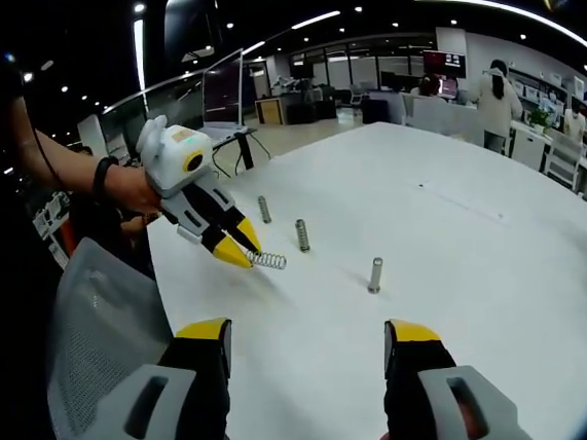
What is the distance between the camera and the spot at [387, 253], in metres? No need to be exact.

0.32 metres

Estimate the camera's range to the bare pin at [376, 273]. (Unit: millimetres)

246 millimetres

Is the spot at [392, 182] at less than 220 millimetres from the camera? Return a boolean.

false

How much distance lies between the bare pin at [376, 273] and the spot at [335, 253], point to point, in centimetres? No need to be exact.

10 centimetres

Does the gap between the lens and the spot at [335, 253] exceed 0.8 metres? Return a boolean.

false

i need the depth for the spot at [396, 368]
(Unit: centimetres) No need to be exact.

6 centimetres

